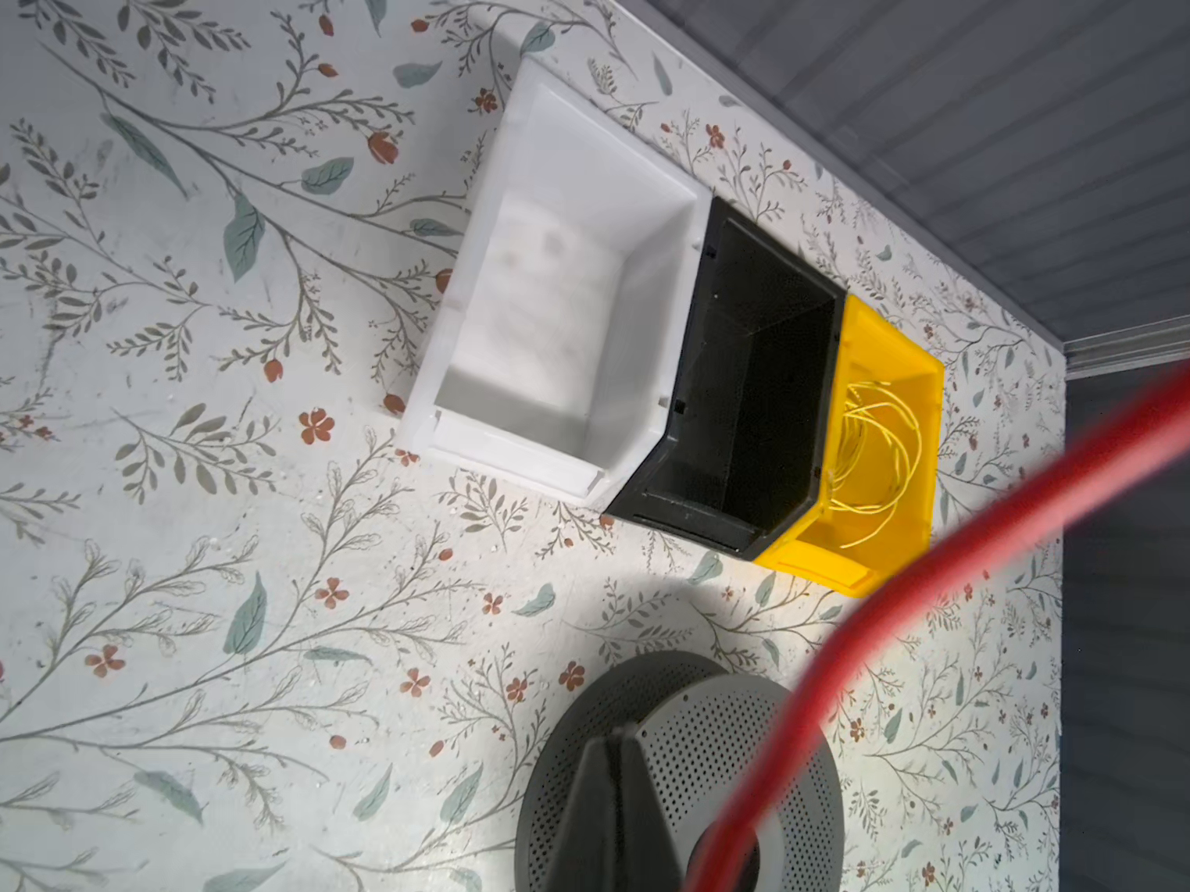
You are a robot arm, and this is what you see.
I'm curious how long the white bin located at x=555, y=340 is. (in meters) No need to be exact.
Roughly 0.18m at its longest.
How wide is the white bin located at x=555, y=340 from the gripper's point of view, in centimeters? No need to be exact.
Approximately 12cm.
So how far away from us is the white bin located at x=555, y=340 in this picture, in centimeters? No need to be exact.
The depth is 33cm.
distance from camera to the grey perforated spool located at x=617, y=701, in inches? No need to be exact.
Around 13in.
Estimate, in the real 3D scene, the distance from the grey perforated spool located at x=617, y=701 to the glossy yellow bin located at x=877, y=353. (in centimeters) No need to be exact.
They're about 30cm apart.
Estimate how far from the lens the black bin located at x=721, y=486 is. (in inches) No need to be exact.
15in from the camera.
